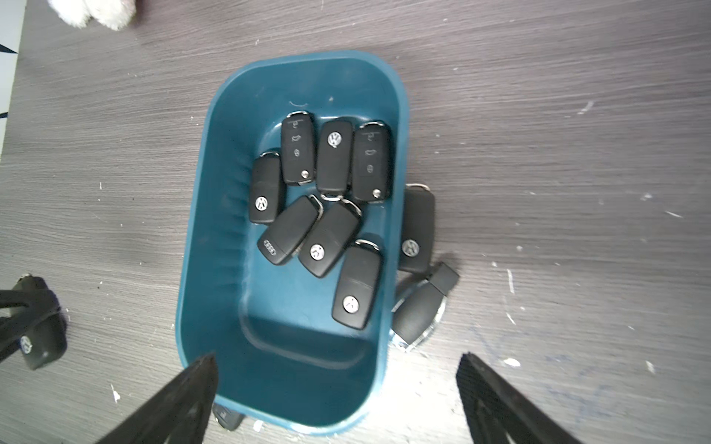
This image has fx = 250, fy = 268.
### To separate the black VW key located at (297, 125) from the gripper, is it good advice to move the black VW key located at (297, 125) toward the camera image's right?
no

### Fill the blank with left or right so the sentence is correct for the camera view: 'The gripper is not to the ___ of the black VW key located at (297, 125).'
left

